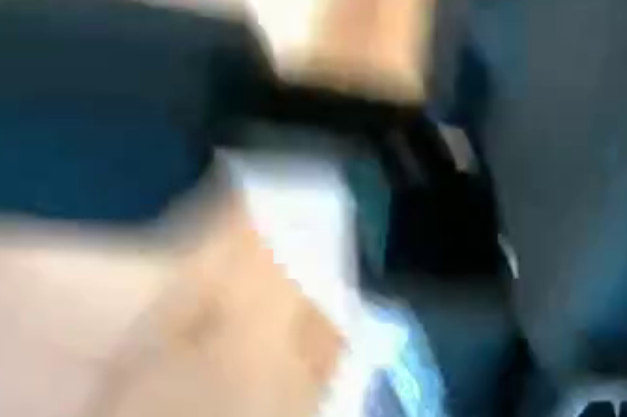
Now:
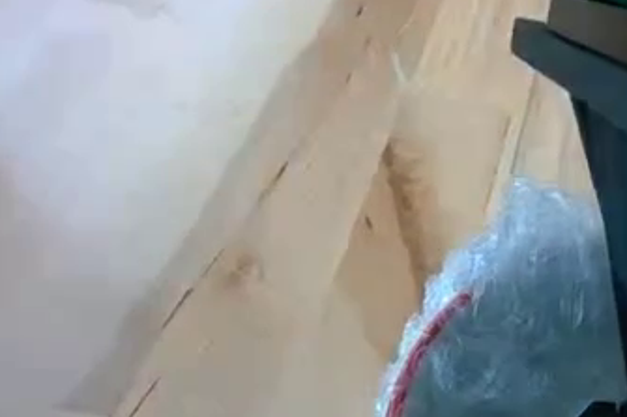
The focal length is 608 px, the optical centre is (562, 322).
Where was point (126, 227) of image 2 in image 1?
[103, 291]
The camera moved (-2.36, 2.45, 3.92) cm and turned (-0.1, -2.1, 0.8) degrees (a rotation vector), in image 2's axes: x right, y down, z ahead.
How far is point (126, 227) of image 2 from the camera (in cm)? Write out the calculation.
Same point in image 1: (103, 291)
Lens distortion: too large to triangulate
Estimated depth: about 22.5 cm
